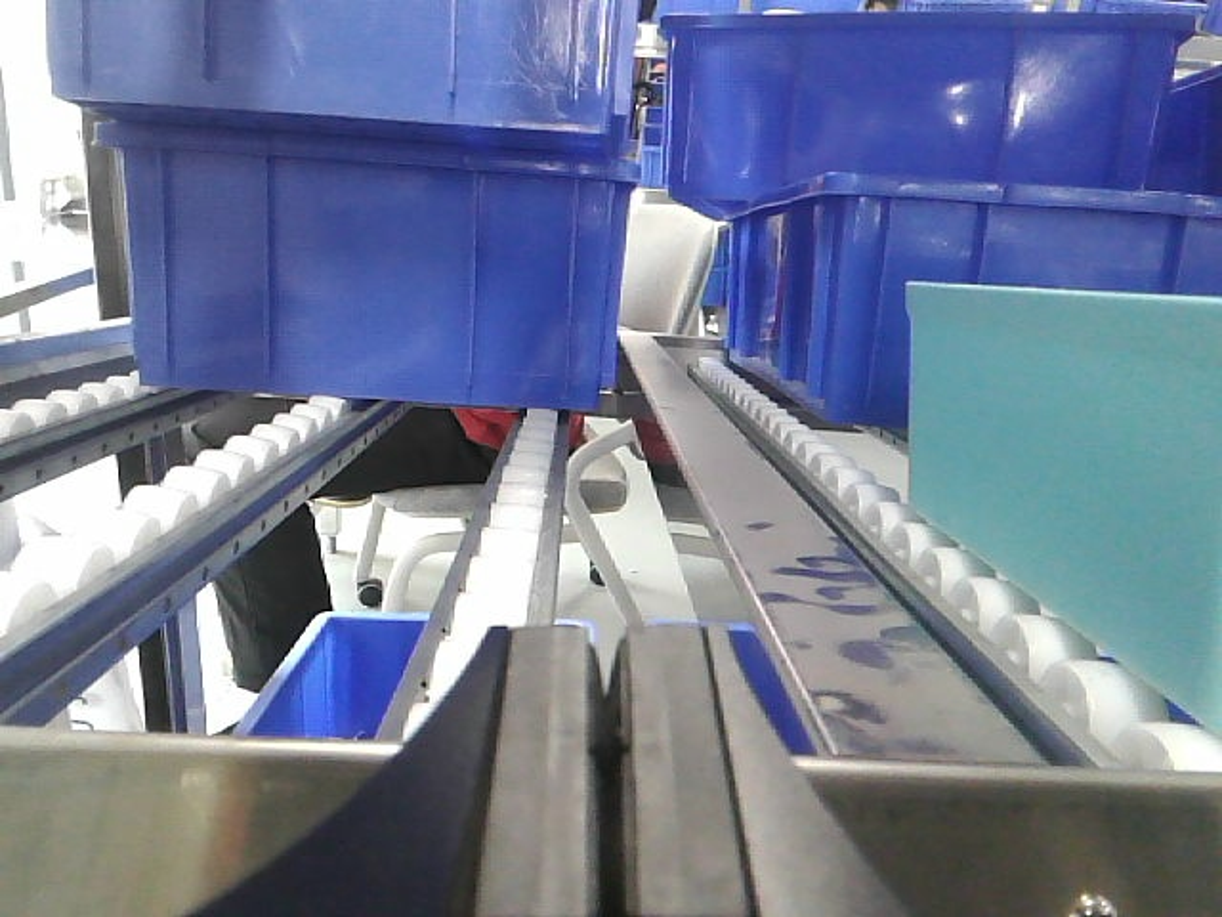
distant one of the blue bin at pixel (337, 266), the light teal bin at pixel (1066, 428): the blue bin
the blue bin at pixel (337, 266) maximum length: 319 mm
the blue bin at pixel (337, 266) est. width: 170 mm
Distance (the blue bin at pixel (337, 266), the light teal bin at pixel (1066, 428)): 462 mm
